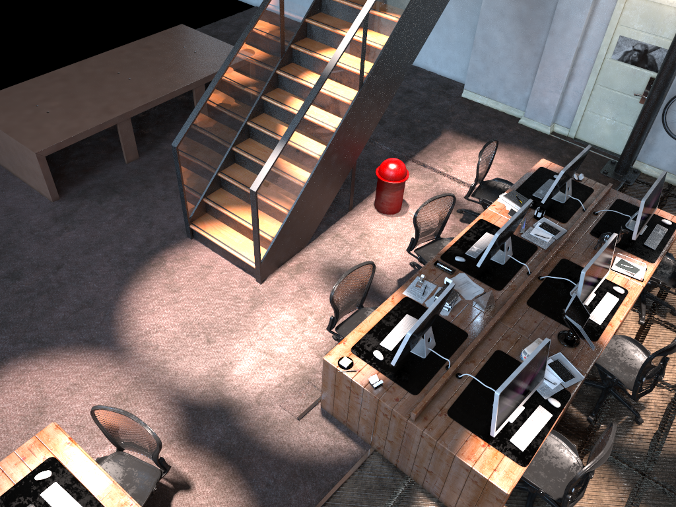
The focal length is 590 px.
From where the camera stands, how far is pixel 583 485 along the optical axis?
177 inches

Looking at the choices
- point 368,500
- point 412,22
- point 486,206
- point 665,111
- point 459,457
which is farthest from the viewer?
point 665,111

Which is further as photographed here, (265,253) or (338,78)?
(265,253)

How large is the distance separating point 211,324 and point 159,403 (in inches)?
39.2

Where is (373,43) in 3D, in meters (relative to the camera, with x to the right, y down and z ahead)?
(0.38, -2.19, 6.11)

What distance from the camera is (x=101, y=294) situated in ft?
20.5

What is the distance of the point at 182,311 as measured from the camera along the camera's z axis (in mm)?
6118

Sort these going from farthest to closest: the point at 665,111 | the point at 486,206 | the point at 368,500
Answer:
1. the point at 665,111
2. the point at 486,206
3. the point at 368,500

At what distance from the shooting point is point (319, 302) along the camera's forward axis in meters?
6.31

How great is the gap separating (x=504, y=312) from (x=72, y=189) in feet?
18.2

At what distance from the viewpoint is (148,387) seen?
5426 millimetres

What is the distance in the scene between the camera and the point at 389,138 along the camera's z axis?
8.78m

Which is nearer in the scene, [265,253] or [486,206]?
[265,253]

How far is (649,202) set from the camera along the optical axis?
236 inches

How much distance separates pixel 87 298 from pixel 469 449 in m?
4.19

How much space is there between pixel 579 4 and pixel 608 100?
1426 mm

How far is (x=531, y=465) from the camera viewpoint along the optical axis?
15.0 feet

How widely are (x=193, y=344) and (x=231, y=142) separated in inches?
94.3

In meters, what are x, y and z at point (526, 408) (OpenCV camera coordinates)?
(1.48, 1.22, 4.61)

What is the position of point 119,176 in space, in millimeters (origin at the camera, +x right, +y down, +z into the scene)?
(-2889, -1018, 7753)

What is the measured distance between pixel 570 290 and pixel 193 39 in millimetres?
6883

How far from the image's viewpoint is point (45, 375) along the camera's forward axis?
5470 mm

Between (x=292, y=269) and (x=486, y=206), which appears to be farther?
(x=486, y=206)
